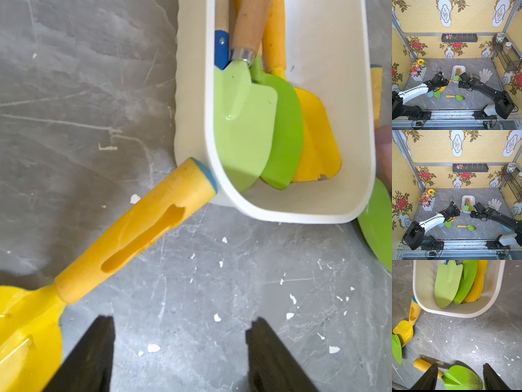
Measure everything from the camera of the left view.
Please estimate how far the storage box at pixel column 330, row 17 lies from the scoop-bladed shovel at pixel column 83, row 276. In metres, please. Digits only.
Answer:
0.296
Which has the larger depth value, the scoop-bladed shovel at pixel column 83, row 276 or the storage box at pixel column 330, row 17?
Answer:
storage box
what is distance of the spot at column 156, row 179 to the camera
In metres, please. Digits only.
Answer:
0.206
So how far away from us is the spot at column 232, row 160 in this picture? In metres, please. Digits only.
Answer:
0.215
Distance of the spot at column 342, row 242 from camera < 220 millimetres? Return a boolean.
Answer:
False
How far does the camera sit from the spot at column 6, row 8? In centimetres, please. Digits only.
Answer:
15.7
